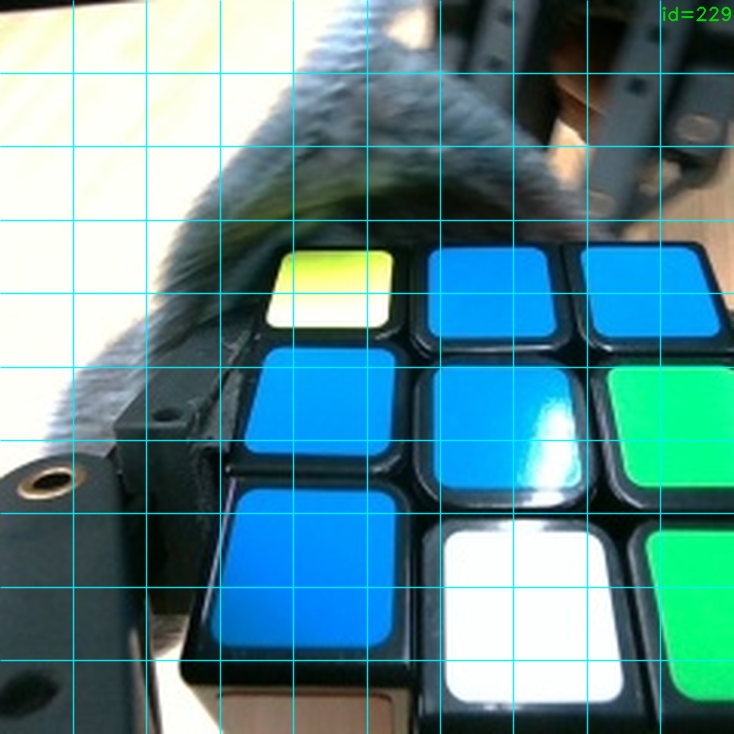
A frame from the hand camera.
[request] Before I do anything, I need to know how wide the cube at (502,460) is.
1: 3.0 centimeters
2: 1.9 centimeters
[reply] 2
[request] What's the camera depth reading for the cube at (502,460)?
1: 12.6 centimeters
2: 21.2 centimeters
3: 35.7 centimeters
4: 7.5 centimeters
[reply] 4
